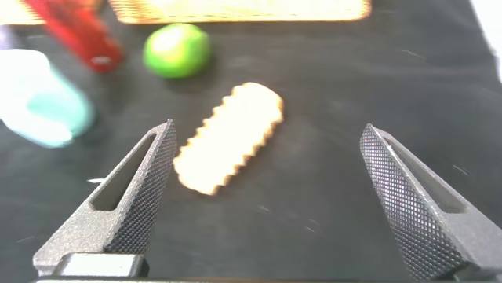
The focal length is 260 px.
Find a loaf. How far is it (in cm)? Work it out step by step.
Position in the image: (229, 137)
Edges: (184, 186), (272, 90)
Size in pixels = √((272 − 184)² + (186 − 90)²) = 130 px
True size ≈ 15.4 cm
Depth = focal length × true size ÷ size in pixels = 260 × 15.4 ÷ 130 = 30.8 cm
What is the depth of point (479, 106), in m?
0.284
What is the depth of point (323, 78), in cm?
33.0
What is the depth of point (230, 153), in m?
0.290
